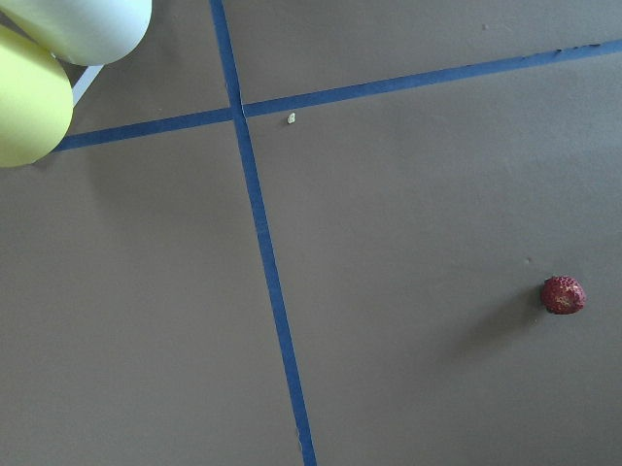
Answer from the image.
Checking: how far is the spot at (523, 228) from my camera right now? Report lengths in cm.
36.6 cm
What's the camera depth reading for the spot at (335, 145)? Report lengths in cm.
35.1 cm
what is distance of the spot at (5, 247) to the camera
Report lengths in cm.
33.0 cm
